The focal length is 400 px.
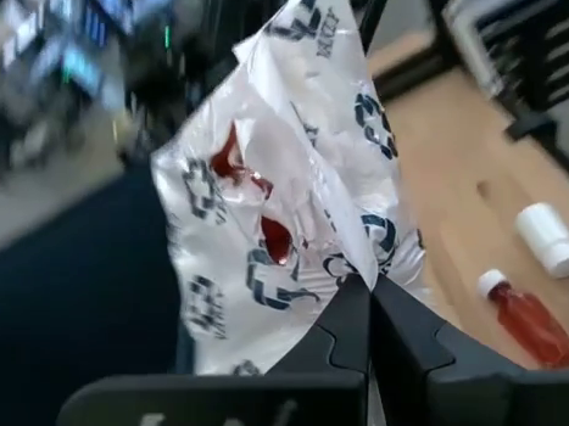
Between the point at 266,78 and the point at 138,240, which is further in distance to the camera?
the point at 138,240

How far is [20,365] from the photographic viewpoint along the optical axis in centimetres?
50.8

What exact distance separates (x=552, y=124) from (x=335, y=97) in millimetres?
503

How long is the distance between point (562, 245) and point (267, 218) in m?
0.370

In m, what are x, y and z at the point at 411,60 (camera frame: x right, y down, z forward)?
(0.227, -0.275, 0.689)

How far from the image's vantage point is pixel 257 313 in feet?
0.426

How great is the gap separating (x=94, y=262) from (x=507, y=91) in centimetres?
59.9

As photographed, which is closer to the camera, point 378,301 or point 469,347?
point 469,347

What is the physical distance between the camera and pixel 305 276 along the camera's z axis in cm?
11.8

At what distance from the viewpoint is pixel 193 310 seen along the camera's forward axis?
0.473ft

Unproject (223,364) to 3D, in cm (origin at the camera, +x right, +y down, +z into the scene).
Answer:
(-2.1, 5.3, 13.9)

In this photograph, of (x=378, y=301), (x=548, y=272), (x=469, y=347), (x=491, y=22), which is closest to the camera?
(x=469, y=347)

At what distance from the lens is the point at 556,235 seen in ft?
1.216

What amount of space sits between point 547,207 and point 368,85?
14.84 inches

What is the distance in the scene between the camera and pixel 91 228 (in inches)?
16.67

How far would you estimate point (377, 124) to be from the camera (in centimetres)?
11.9

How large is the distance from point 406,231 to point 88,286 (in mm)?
440

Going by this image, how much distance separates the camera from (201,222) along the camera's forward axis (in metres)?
0.139

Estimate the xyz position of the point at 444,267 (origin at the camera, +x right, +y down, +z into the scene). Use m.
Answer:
(0.190, 0.065, 0.451)

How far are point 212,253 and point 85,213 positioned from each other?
12.87 inches

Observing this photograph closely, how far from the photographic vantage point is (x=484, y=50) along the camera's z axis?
0.560 m

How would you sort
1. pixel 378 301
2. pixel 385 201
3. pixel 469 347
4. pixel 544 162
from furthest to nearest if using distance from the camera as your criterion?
1. pixel 544 162
2. pixel 385 201
3. pixel 378 301
4. pixel 469 347

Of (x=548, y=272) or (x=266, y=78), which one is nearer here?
(x=266, y=78)
